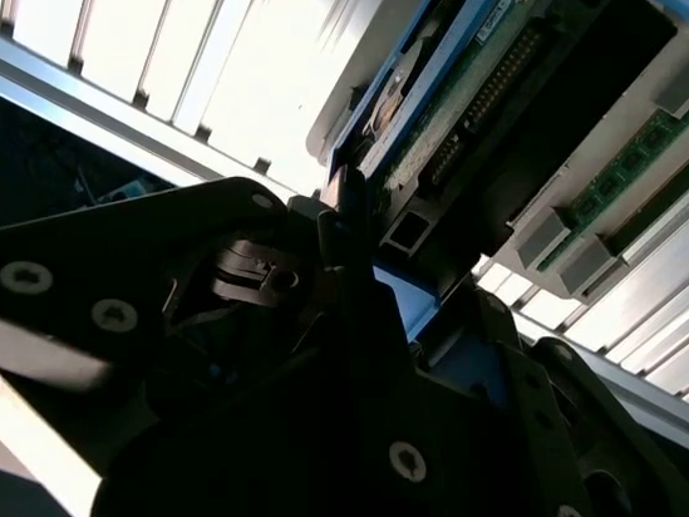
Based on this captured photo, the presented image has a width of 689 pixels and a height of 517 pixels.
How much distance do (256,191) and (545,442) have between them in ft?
0.254

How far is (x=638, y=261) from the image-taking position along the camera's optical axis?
0.324 meters

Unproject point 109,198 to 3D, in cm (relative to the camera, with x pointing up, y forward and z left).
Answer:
(15.1, 125.3, 59.5)

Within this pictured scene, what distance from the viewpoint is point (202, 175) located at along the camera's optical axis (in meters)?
0.315

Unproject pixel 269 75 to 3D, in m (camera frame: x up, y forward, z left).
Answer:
(0.103, 0.278, 0.042)

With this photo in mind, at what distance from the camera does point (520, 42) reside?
10.3cm

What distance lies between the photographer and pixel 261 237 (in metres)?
0.108

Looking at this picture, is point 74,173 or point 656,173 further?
point 74,173

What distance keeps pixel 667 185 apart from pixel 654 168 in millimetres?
14

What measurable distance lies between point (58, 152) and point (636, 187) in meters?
1.289

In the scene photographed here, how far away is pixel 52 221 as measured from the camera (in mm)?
79

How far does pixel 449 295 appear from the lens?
0.136 m

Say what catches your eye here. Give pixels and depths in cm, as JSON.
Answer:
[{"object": "disk", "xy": [475, 95], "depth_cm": 11.1}]

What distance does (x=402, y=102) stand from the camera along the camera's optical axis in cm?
16.1

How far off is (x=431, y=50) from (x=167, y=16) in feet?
0.570

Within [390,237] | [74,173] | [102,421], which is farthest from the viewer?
[74,173]

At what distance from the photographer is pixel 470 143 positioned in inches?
4.53

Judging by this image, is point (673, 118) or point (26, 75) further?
point (26, 75)
